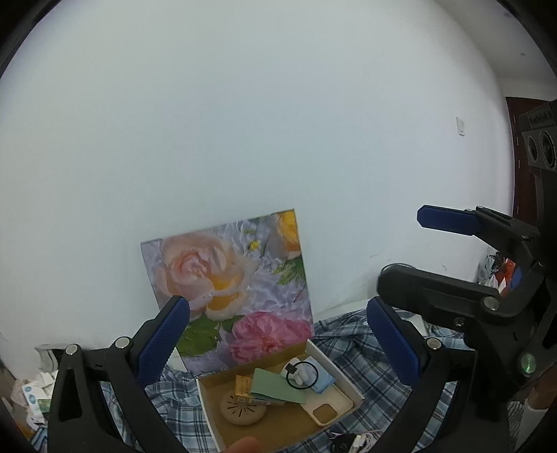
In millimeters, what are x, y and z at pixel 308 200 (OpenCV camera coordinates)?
(63, -72, 437)

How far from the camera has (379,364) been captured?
33.4 cm

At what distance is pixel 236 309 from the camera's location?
378 millimetres

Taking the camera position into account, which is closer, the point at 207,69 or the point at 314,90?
the point at 207,69

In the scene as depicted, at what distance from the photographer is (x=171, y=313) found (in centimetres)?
8.8

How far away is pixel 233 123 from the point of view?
34.6cm

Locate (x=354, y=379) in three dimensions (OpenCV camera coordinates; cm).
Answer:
(14.2, 26.9, 31.5)

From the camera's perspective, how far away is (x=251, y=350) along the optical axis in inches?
15.37

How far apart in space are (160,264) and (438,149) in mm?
918

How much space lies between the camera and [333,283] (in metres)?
0.52

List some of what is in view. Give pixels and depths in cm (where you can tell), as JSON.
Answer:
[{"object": "black hair tie", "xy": [302, 375]}, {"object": "yellow packet", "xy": [244, 385], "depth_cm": 29.2}, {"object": "green card", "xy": [275, 385], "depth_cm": 29.8}, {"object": "light blue folded cloth", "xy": [324, 380], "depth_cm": 30.0}, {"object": "blue plaid cloth", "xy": [366, 355], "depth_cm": 35.7}, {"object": "shallow cardboard box", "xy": [343, 378], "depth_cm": 29.3}]

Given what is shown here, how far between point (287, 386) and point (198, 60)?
2.026ft

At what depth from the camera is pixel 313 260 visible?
479 mm

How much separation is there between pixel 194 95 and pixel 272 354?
1.655 ft

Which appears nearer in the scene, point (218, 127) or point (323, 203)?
point (218, 127)

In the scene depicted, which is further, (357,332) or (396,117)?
(396,117)

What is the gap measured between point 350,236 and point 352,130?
0.26 metres

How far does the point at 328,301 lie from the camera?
1.740 ft
